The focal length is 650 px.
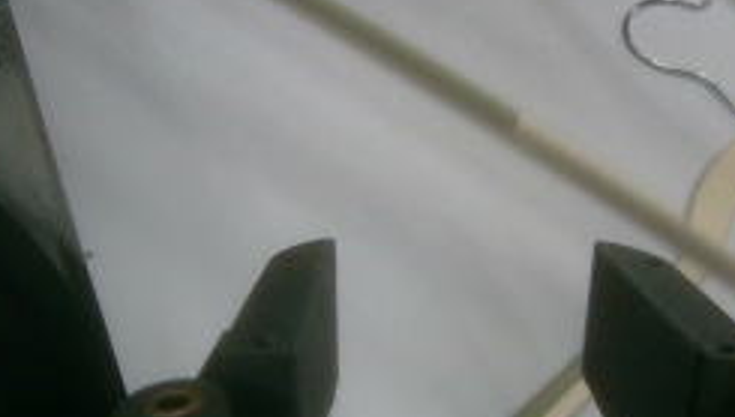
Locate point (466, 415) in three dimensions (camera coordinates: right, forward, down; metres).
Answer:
(0.031, 0.201, 0.065)

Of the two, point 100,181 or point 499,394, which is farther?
point 100,181

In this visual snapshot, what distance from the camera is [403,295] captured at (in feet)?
0.739

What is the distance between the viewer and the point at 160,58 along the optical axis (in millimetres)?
288

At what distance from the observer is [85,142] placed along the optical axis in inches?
10.41

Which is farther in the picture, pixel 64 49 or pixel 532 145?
pixel 64 49

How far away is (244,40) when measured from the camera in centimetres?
29.3

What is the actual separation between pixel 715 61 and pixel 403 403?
0.676 feet

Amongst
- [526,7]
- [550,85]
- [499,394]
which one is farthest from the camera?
[526,7]

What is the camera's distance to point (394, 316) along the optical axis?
221 mm

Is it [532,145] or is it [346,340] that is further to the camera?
[532,145]

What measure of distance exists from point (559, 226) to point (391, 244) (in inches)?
2.47

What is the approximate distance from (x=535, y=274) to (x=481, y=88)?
8.6 centimetres

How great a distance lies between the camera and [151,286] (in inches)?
9.08

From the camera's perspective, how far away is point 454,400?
0.204 meters

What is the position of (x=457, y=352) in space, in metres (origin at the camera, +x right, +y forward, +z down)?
(0.030, 0.213, 0.048)

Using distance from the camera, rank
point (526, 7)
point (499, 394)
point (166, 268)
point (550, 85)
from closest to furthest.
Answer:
point (499, 394) < point (166, 268) < point (550, 85) < point (526, 7)

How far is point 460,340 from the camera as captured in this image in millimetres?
215

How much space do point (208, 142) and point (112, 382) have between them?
9.8cm

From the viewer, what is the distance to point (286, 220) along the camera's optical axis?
0.798 feet

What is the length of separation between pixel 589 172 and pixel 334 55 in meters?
0.119

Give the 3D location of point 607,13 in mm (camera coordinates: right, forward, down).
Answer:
(111, 300, -90)

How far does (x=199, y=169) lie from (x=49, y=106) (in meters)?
0.072
